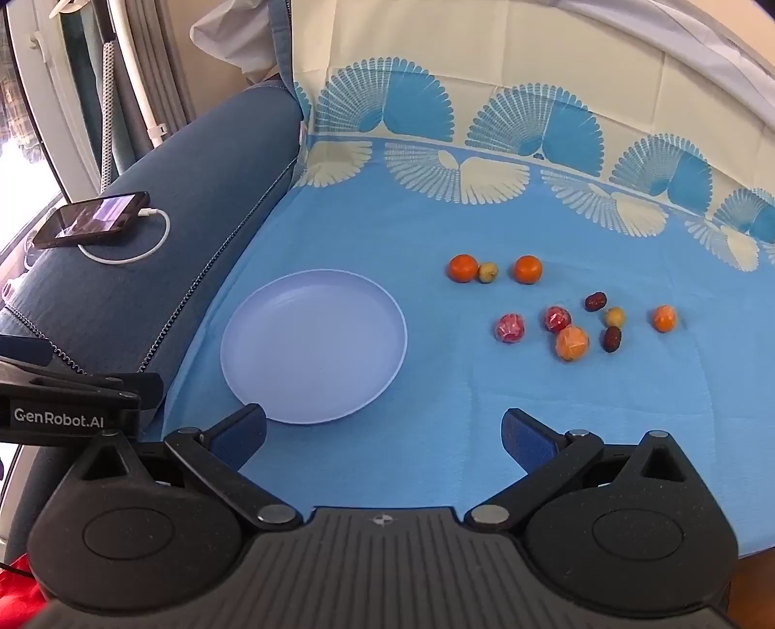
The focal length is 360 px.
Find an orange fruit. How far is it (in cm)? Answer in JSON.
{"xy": [464, 267], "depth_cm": 45.2}
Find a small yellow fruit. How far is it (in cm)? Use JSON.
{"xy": [488, 271], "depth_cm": 44.9}
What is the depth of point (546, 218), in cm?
53.9
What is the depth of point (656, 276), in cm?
45.4
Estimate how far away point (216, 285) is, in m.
0.441
